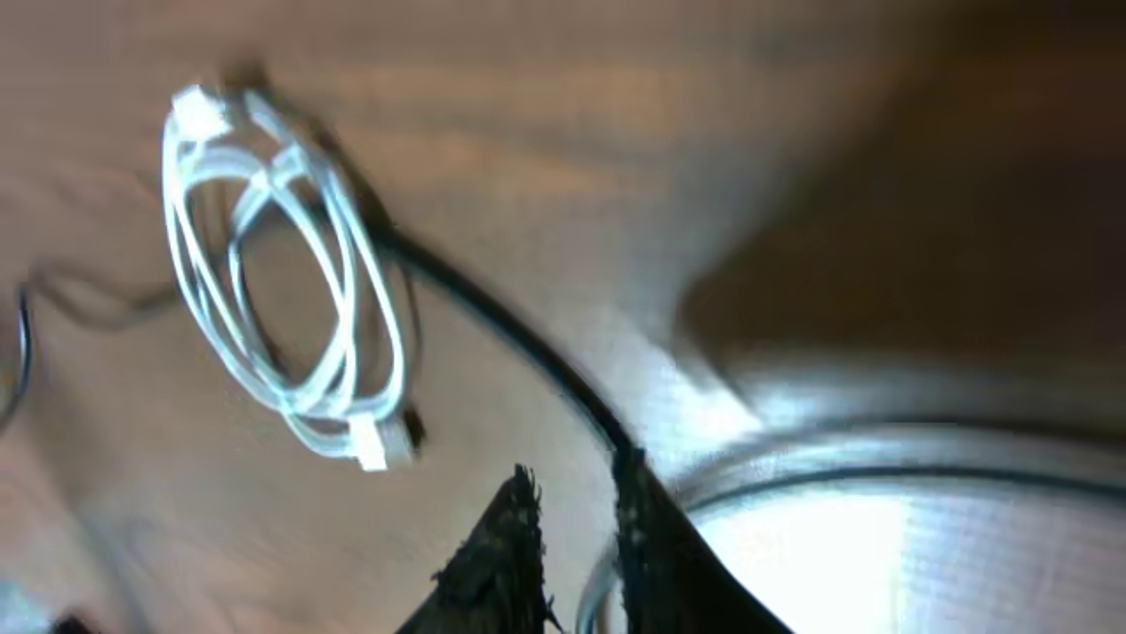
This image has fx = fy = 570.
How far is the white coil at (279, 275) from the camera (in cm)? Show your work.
Real size ≈ 12.5 cm
Edge pixels: (196, 86), (363, 465)
Size in pixels = √((363 - 196)² + (465 - 86)²) = 414 px
Depth = focal length × real size / size in pixels = 570 × 12.5 / 414 = 17.2 cm
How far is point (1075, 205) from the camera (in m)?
0.078
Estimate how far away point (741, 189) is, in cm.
10.0
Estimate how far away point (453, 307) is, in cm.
14.7
